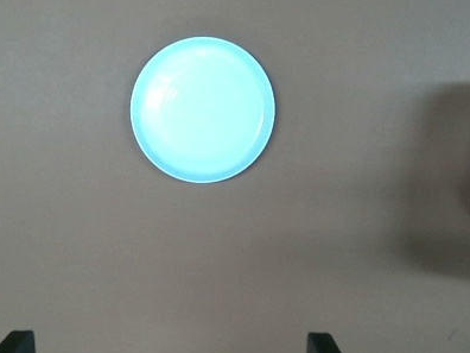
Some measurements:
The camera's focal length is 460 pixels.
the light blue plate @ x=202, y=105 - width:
18.6 cm
